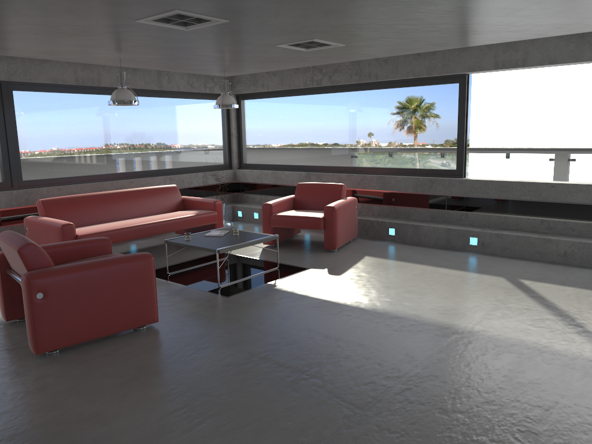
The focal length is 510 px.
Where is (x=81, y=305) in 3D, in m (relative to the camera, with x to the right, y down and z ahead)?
(-1.71, 0.67, 4.09)

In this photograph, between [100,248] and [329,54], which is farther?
[329,54]

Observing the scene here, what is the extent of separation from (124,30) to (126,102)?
1857 mm

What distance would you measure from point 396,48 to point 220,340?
4.02 meters

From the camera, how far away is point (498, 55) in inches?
271

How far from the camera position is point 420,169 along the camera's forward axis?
26.2ft

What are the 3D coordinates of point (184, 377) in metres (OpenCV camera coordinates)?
(-0.79, 1.09, 3.60)

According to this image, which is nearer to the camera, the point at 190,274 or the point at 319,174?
the point at 190,274

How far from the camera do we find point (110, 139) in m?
8.39

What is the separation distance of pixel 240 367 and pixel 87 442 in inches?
45.9

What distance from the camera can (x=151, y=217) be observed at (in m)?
7.47

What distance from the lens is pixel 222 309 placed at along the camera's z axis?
5004mm

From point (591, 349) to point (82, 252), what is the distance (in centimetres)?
454

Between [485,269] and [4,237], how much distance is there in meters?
5.13

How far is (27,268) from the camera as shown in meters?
3.98

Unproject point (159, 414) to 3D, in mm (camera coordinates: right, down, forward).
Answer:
(-831, 1178, 3131)

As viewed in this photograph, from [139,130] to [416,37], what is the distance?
522cm

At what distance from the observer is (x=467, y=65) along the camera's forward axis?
23.5 feet

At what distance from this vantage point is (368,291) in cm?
547

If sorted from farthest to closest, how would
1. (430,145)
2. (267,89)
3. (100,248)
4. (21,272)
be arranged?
(267,89) > (430,145) > (100,248) > (21,272)

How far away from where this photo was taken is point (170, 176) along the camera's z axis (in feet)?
30.2

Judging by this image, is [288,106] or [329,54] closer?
[329,54]

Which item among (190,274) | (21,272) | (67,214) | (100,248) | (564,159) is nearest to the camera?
(21,272)
